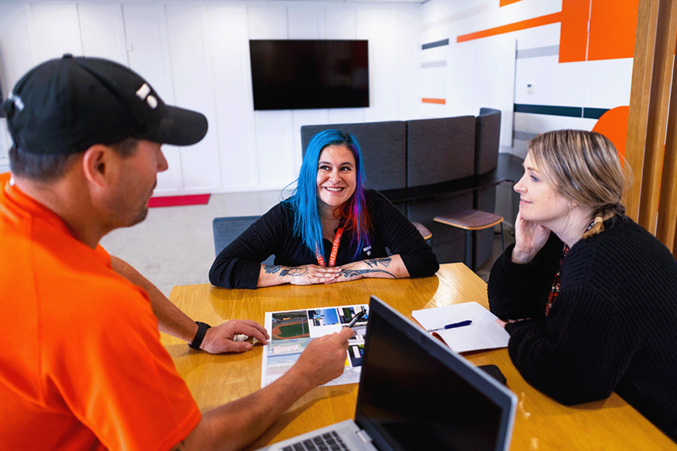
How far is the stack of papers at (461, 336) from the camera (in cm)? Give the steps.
Opposite edges: (412, 312), (507, 345)
True size across the view ≈ 30.9 cm
Apparent size = √((507 - 412)² + (345 - 312)²) = 101 px
Focal length ≈ 450 px
Depth = focal length · true size / apparent size = 450 · 30.9 / 101 = 137.7 cm
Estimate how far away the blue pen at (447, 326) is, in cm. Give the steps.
Opposite edges: (427, 330), (472, 321)
True size across the view ≈ 14.2 cm
Apparent size = √((472 - 427)² + (330 - 321)²) = 46 px
Depth = focal length · true size / apparent size = 450 · 14.2 / 46 = 138.9 cm
